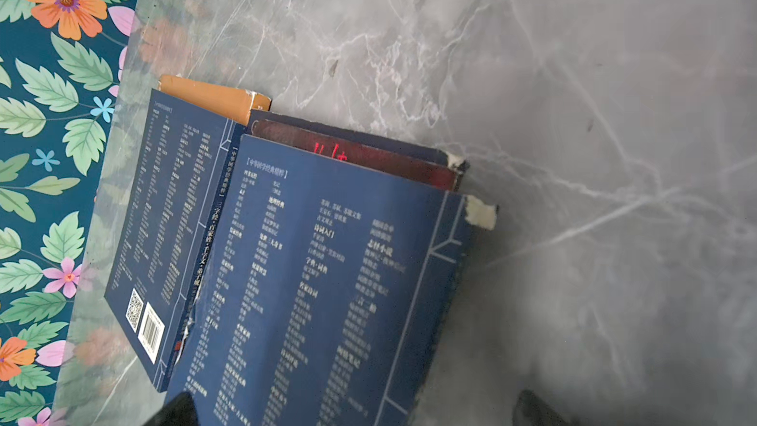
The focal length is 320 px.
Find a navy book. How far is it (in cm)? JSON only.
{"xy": [189, 149], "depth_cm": 22.9}
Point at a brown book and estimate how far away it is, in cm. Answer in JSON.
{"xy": [343, 149], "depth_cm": 15.5}
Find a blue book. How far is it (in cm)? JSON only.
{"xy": [317, 312], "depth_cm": 14.1}
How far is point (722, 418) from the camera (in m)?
0.080
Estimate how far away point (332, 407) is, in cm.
13.1
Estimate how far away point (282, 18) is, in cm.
22.5
